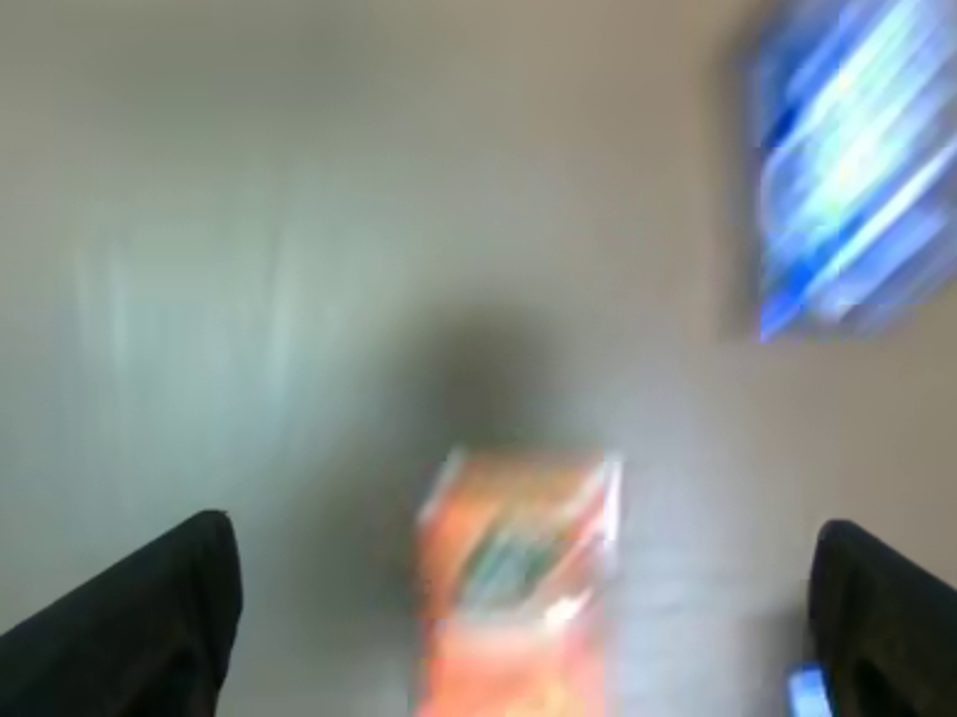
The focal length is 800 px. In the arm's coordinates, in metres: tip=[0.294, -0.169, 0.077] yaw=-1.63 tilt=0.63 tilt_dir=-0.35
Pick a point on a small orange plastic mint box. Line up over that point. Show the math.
Small orange plastic mint box: pixel (516, 521)
Going straight down, the gripper lands at: (455, 482)
Gap right in the image ≈ 0.015 m
Gap up in the image ≈ -0.009 m
Image right, in the arm's axes = (cos(yaw), sin(yaw)) = (cos(-1.63), sin(-1.63)) = (-0.059, -0.998)
Image up, in the arm's axes = (-sin(yaw), cos(yaw)) = (0.998, -0.059)
Move = gap right × image right + gap up × image up = 0.015 × (-0.059, -0.998) + (-0.009) × (0.998, -0.059) = (-0.010, -0.014) m
Goal = tip + move = (0.294, -0.169) + (-0.010, -0.014) = (0.284, -0.183) m
Distance to move = √((-0.010)² + (-0.014)²) = 0.017 m
Lined up before moving (within 0.02 m)? 0.017 < 0.02, so yes
